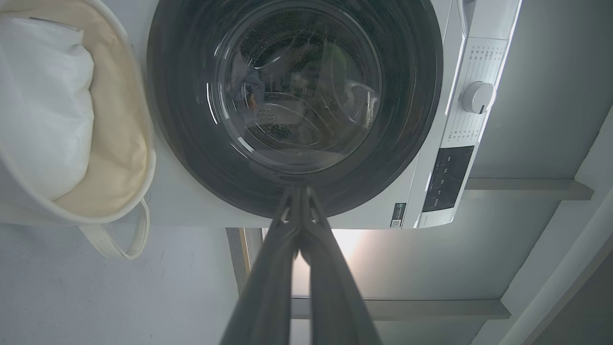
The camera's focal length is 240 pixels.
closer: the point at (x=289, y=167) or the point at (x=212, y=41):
point at (x=212, y=41)
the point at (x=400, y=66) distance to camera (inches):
15.2
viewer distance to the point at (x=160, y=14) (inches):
13.3
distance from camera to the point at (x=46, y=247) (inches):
17.6
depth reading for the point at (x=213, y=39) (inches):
15.2
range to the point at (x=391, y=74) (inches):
15.7
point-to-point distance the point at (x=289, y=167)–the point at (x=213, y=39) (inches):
10.6
